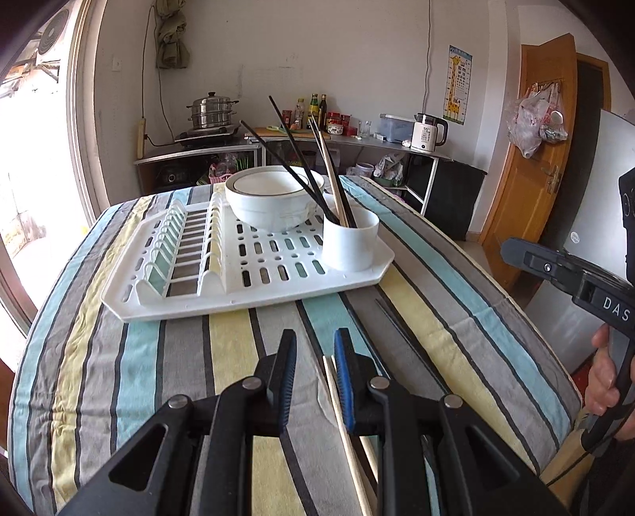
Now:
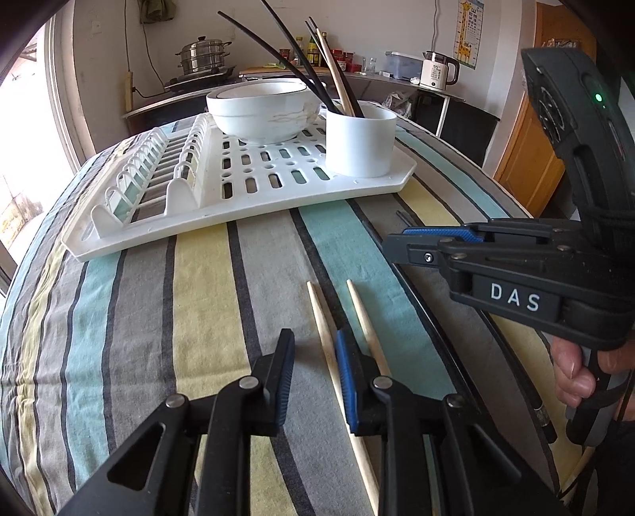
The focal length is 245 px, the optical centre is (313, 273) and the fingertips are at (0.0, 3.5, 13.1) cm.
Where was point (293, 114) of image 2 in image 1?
[297, 212]
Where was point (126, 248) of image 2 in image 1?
[167, 319]
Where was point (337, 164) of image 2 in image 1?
[331, 260]
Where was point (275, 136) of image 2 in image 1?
[281, 228]
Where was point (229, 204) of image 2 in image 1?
[249, 293]
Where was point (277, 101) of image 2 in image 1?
[284, 201]
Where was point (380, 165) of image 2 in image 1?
[365, 259]
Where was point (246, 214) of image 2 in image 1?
[263, 303]
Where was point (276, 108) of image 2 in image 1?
[284, 208]
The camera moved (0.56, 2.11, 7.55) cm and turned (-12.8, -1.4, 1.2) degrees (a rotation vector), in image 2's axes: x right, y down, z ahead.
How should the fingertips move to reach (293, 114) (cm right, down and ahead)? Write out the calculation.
Same point in image 1: (297, 212)
Lens distortion: too large to triangulate
Depth ≈ 23.0 cm
Right of the camera ≈ -2.3 cm
Down from the camera ≈ -17.6 cm
Offset = (right, down, depth) - fingertips = (-2.3, -17.6, 23.0) - (0.0, 3.5, 13.1) = (-2.3, -21.1, 9.9) cm
Between the fingers? no
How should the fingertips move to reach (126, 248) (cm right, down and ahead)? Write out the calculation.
Same point in image 1: (167, 319)
Lens distortion: too large to triangulate
Depth ≈ 15.7 cm
Right of the camera ≈ -15.3 cm
Down from the camera ≈ -2.0 cm
Offset = (right, down, depth) - fingertips = (-15.3, -2.0, 15.7) - (0.0, 3.5, 13.1) = (-15.3, -5.5, 2.6) cm
Between the fingers? no
